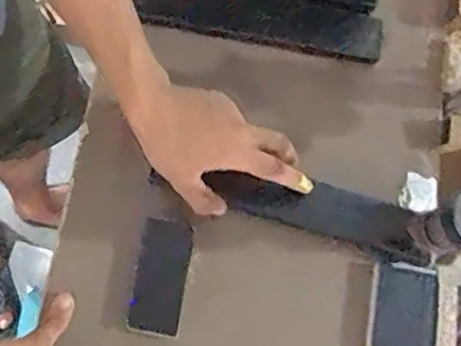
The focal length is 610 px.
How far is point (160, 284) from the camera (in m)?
0.599
